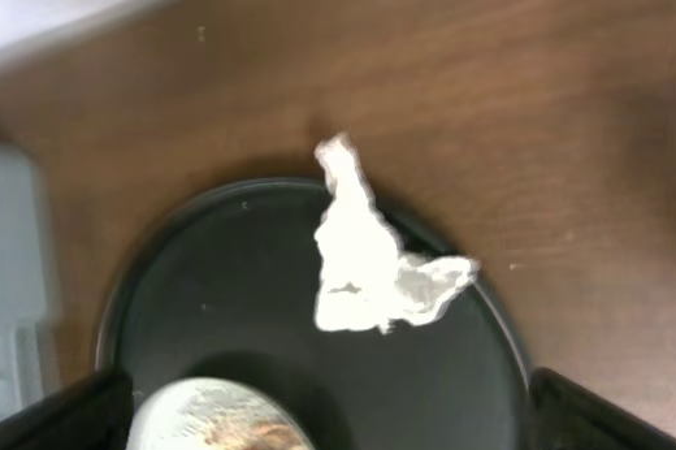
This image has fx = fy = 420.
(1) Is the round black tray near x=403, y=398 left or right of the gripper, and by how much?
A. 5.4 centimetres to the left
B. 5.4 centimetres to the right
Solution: B
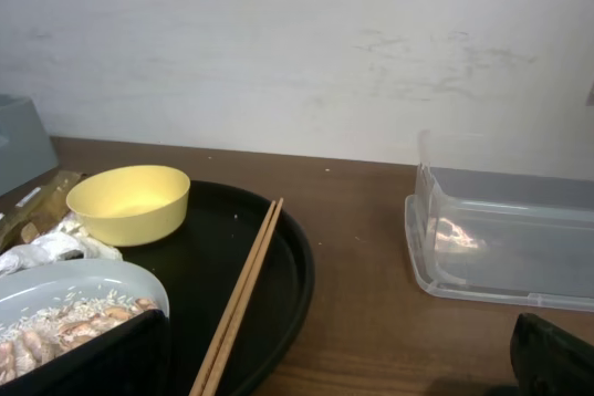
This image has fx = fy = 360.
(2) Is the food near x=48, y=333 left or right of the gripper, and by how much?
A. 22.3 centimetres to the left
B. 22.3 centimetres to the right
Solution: A
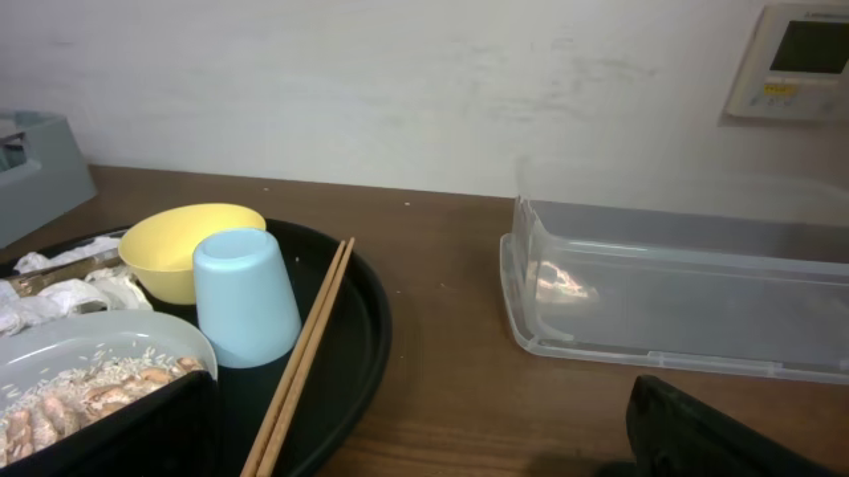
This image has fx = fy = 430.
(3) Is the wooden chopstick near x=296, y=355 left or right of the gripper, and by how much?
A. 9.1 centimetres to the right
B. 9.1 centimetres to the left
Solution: B
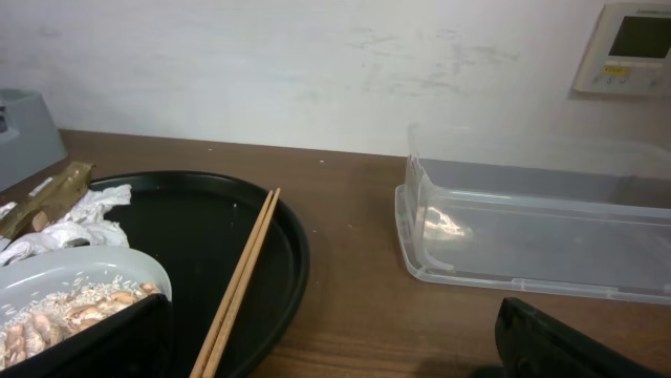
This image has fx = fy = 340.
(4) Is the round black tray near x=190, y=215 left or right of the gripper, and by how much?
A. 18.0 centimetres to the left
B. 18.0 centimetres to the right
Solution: A
